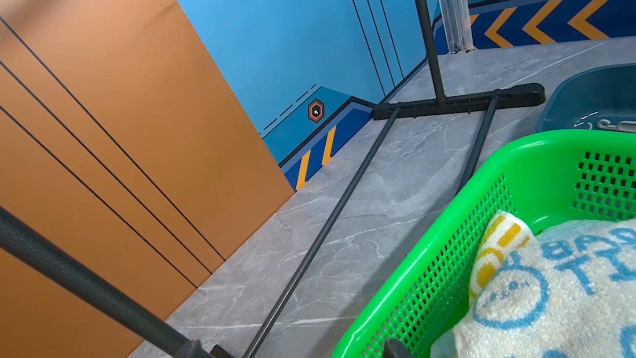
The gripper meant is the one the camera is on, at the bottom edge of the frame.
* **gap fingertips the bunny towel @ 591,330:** 17.0 cm
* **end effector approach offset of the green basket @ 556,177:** 23.8 cm
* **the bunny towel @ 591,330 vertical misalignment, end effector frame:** 4.5 cm down
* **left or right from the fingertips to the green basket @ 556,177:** right
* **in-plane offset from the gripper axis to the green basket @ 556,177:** 29.4 cm to the right and 5.1 cm down
